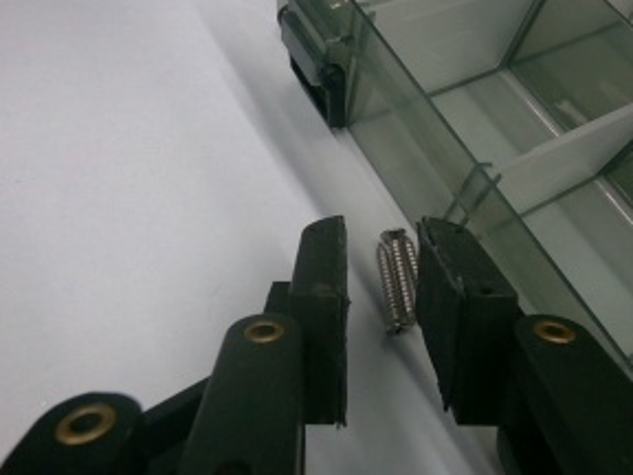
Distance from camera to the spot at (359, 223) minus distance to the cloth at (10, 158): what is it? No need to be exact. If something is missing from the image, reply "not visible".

not visible

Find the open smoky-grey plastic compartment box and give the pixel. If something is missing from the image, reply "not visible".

(581, 139)

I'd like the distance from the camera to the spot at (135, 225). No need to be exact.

127 millimeters.

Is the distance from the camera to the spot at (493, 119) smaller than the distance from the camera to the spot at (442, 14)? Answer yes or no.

No.

